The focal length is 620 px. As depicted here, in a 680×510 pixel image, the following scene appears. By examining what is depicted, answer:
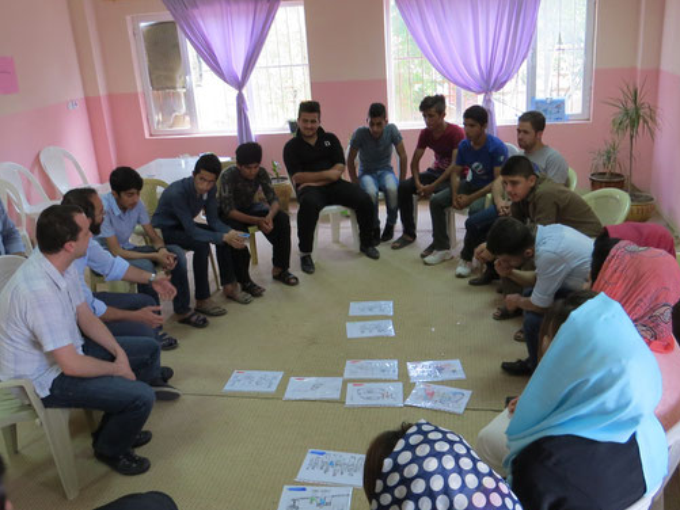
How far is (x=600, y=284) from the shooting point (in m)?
2.22

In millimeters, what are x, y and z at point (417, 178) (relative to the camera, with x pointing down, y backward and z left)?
(-624, -4988, -627)

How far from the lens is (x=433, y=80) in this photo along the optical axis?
626cm

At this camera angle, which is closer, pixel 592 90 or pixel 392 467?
pixel 392 467

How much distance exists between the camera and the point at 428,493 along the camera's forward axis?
1194 millimetres

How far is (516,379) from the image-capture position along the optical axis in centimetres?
306

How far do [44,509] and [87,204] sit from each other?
4.76 feet

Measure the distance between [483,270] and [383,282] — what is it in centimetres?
70

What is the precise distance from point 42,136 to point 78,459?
4102 millimetres

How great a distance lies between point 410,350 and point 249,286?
1.39m

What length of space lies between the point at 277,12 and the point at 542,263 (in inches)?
178

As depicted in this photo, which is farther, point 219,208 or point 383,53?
point 383,53

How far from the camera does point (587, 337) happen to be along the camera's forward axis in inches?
60.4

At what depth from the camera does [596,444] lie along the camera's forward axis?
143 cm

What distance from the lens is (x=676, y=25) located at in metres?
5.00

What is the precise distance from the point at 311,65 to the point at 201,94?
1.32 m

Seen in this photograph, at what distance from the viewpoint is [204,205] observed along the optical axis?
4149mm

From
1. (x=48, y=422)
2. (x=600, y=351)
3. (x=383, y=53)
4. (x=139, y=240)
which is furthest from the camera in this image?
(x=383, y=53)

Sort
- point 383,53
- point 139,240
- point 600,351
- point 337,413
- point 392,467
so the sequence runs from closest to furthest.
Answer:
point 392,467, point 600,351, point 337,413, point 139,240, point 383,53

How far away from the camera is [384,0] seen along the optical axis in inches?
234

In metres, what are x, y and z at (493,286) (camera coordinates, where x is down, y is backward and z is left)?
(0.21, -4.19, -1.04)

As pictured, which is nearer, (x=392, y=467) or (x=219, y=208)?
(x=392, y=467)

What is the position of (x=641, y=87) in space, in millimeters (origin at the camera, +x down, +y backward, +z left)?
(-1552, -5687, -2786)
